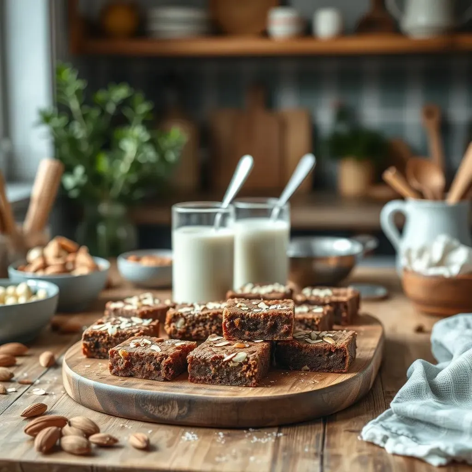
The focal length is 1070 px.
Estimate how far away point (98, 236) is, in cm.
154.5
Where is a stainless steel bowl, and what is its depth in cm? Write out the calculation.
Pixel: (326, 258)
Endpoints: (291, 268), (377, 244)
Size in the image = √((377 - 291)² + (268 - 244)²) = 89 px
Actual size ≈ 10.9 cm
Depth = focal length · actual size / size in the image = 1070 · 10.9 / 89 = 131.0 cm
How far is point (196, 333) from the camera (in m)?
1.057
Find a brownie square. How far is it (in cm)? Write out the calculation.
Pixel: (150, 357)
Endpoints: (109, 360), (196, 346)
Size in the image = √((196 - 109)² + (360 - 346)²) = 88 px
Actual size ≈ 8.1 cm
Depth = focal length · actual size / size in the image = 1070 · 8.1 / 88 = 98.5 cm
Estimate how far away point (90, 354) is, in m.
1.034
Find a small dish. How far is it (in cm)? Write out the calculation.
Pixel: (69, 284)
Endpoints: (10, 278), (104, 287)
Size in the image = √((104 - 10)² + (287 - 278)²) = 94 px
Actual size ≈ 10.9 cm
Depth = focal length · actual size / size in the image = 1070 · 10.9 / 94 = 124.1 cm
